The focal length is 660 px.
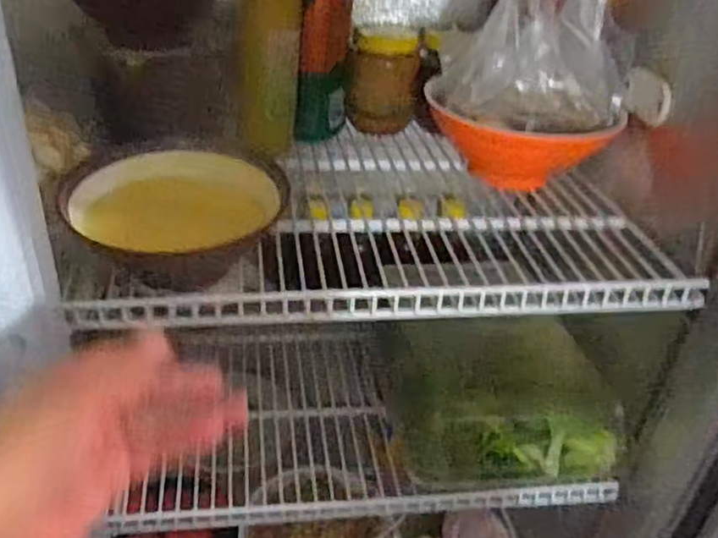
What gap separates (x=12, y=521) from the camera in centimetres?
25.1

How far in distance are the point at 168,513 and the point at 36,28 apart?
45.8 cm

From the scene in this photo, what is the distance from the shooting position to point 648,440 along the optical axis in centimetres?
65.7

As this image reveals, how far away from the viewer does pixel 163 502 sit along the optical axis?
2.104ft

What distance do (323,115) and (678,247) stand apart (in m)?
0.389

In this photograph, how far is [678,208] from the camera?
0.613 m

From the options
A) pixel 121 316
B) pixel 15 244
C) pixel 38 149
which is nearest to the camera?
pixel 15 244

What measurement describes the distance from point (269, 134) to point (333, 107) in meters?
0.103

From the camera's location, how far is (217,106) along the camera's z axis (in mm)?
654

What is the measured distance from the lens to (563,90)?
2.130ft

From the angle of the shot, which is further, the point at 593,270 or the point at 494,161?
the point at 494,161

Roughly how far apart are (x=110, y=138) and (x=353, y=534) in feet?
1.798

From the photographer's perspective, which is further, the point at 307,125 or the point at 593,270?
the point at 307,125

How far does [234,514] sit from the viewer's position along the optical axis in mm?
627

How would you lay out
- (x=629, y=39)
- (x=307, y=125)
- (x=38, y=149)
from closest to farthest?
(x=38, y=149) < (x=629, y=39) < (x=307, y=125)

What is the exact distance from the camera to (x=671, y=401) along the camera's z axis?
24.62 inches

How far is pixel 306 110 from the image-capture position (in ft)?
2.399

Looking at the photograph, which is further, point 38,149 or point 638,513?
point 638,513

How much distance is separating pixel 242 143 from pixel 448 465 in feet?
1.261

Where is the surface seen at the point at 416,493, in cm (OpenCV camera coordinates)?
(5.6, 22.2, 65.6)

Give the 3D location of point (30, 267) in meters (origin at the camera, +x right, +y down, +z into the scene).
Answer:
(-0.199, -0.001, 0.386)

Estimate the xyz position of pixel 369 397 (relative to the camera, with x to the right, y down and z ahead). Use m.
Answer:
(0.012, 0.149, 0.769)

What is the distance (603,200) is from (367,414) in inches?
13.62
